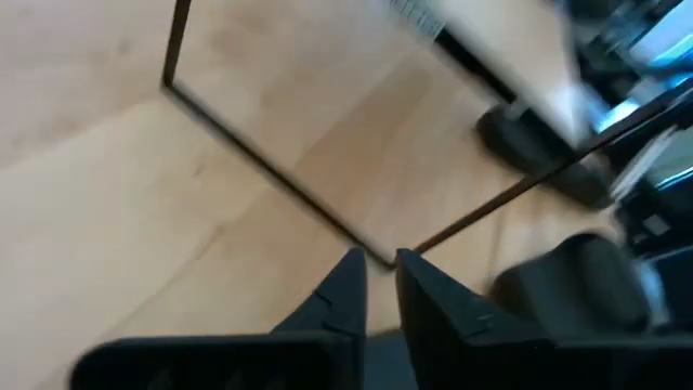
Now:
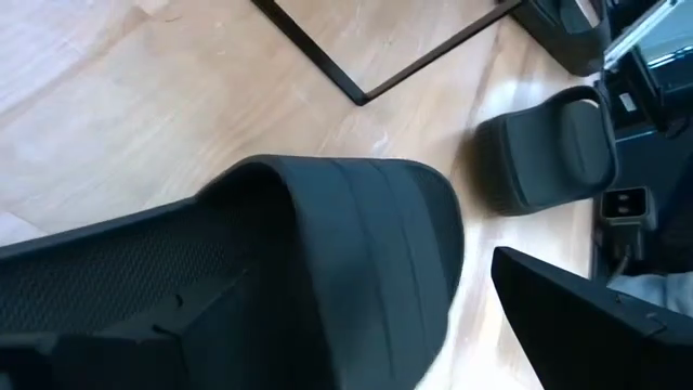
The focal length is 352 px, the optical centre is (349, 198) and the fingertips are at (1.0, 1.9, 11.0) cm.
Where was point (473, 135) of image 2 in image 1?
[495, 285]
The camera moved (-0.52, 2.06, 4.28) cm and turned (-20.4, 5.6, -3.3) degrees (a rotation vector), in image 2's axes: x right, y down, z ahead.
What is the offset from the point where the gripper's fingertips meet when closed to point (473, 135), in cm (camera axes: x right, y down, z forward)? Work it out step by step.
Match in image 1: (495, 285)
Lens distortion: small
Without the rotation = (495, 285) rotated by (20.4, -5.6, 3.3) degrees = (451, 164)
Parallax in y = 164 − 135 = 29 px
Pixels from centre = 164 − 198 = -34 px
Depth = (focal length × move down − pixels from centre × move ahead) / parallax = (352 × 2.06 − (-34) × 4.28) / 29 = (725.12 − (-145.52)) / 29 = 870.64 / 29 = 30.0 cm
Right of the camera = (x − centre x) × depth / focal length = (473 − 349) × 30.0 / 352 = 10.6 cm
Down from the camera = (y − centre y) × depth / focal length = (135 − 198) × 30.0 / 352 = -5.4 cm
Offset = (right, down, depth) − fingertips = (10.6, -5.4, 30.0) − (1.0, 1.9, 11.0) = (9.6, -7.3, 19.0) cm
Between the fingers? no
